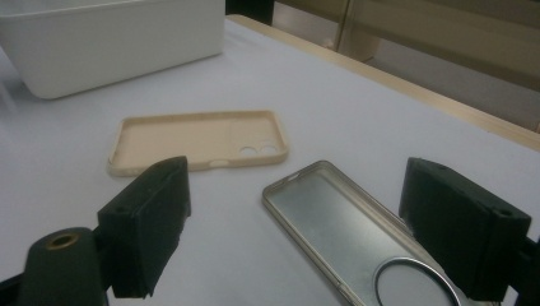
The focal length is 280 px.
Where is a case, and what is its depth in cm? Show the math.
Location: (227, 138)
Endpoints: (113, 147), (283, 135)
Apparent span = √((283 − 113)² + (147 − 135)²) = 170 px
Physical span ≈ 16.8 cm
Depth = focal length × physical span / apparent span = 280 × 16.8 / 170 = 27.7 cm
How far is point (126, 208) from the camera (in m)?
0.064
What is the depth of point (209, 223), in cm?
21.5
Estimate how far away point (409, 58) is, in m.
2.261
